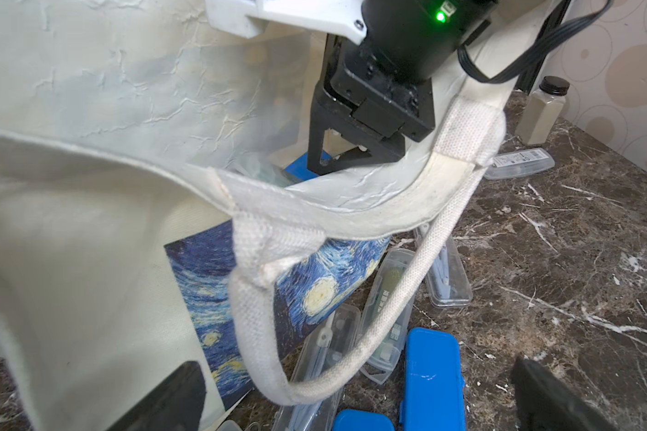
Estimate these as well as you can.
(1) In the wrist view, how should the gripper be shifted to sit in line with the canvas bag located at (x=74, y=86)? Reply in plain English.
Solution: Jog 6.8 in to the left and 2.5 in up.
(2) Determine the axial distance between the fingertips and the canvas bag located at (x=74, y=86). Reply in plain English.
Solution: 5.3 in in the pointing direction.
